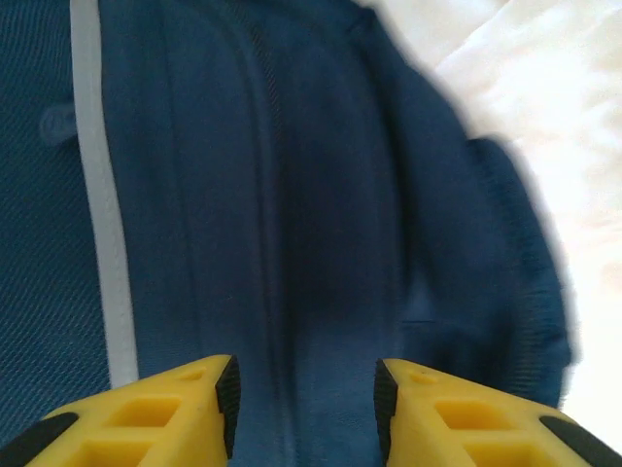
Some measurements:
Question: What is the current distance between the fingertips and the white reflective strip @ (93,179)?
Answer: Roughly 5.1 inches.

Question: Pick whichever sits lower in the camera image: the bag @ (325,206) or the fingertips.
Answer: The fingertips.

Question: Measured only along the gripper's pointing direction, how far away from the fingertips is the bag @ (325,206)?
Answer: Roughly 3.7 inches.

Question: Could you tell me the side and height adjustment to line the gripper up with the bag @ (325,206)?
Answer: 0.3 inches right, 0.3 inches up.

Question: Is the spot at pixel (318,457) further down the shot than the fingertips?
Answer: Yes.

